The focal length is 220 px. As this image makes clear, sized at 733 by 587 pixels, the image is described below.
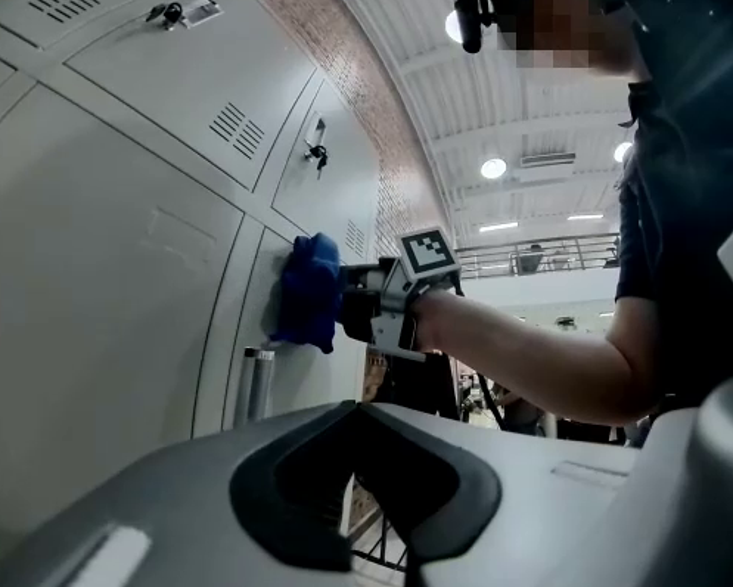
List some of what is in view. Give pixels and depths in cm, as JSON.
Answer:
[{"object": "upper-level railing", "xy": [531, 258], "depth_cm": 483.2}]

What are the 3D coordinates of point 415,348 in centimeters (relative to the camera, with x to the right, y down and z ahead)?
(5.9, 6.7, 26.1)

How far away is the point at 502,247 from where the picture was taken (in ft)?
16.999

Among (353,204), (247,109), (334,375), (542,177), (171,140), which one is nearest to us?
(171,140)

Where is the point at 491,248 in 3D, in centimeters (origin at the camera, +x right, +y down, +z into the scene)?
(322.9, -116.2, 529.0)

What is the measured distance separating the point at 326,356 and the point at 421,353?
15.0cm

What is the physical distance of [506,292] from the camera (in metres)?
4.749

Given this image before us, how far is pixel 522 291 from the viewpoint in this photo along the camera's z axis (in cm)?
457.2

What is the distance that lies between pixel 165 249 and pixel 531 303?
5.733 metres

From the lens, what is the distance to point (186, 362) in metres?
0.158

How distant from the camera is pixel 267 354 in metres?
0.241

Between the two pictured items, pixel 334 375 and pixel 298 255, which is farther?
pixel 334 375

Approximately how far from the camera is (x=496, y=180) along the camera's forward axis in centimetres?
441.2

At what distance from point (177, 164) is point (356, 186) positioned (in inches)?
15.45

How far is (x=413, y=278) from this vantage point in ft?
0.799

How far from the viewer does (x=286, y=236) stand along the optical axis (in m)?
0.287

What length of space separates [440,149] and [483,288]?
10.766 ft

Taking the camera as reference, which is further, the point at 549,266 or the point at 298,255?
the point at 549,266
